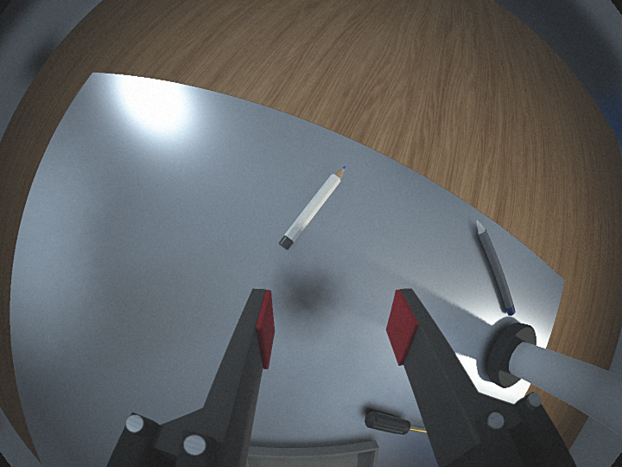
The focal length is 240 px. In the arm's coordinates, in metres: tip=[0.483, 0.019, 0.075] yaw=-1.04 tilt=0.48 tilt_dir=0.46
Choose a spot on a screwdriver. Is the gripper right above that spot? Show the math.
Screwdriver: at (390, 424)
Spot straight below the gripper: (315, 283)
Gap right in the picture ≈ 0.078 m
Gap up in the picture ≈ -0.154 m
Picture right, in the arm's axes = (cos(yaw), sin(yaw)) = (cos(-1.04), sin(-1.04)) = (0.506, -0.862)
Picture up, in the arm's axes = (-sin(yaw), cos(yaw)) = (0.862, 0.506)
Move = gap right · picture right + gap up · picture up = 0.078 · (0.506, -0.862) + (-0.154) · (0.862, 0.506) = (-0.093, -0.145) m
Target = tip + move = (0.483, 0.019) + (-0.093, -0.145) = (0.390, -0.126) m
Distance to move = √((-0.093)² + (-0.145)²) = 0.172 m
Lined up (within 0.02 m)? 0.172 ≥ 0.02, so no
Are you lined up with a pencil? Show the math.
Pencil: at (311, 209)
Spot straight below the gripper: (315, 283)
Gap right in the picture ≈ -0.005 m
Gap up in the picture ≈ 0.066 m
Picture right, in the arm's axes = (cos(yaw), sin(yaw)) = (cos(-1.04), sin(-1.04)) = (0.506, -0.862)
Picture up, in the arm's axes = (-sin(yaw), cos(yaw)) = (0.862, 0.506)
Move = gap right · picture right + gap up · picture up = -0.005 · (0.506, -0.862) + 0.066 · (0.862, 0.506) = (0.054, 0.038) m
Target = tip + move = (0.483, 0.019) + (0.054, 0.038) = (0.537, 0.057) m
Distance to move = √(0.054² + 0.038²) = 0.066 m
Lined up (within 0.02 m)? 0.066 ≥ 0.02, so no
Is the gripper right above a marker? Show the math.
Marker: at (496, 269)
Spot straight below the gripper: (315, 283)
Gap right in the picture ≈ 0.209 m
Gap up in the picture ≈ 0.006 m
Picture right, in the arm's axes = (cos(yaw), sin(yaw)) = (cos(-1.04), sin(-1.04)) = (0.506, -0.862)
Picture up, in the arm's axes = (-sin(yaw), cos(yaw)) = (0.862, 0.506)
Move = gap right · picture right + gap up · picture up = 0.209 · (0.506, -0.862) + 0.006 · (0.862, 0.506) = (0.111, -0.177) m
Target = tip + move = (0.483, 0.019) + (0.111, -0.177) = (0.594, -0.158) m
Distance to move = √(0.111² + (-0.177)²) = 0.209 m
Lined up (within 0.02 m)? 0.209 ≥ 0.02, so no
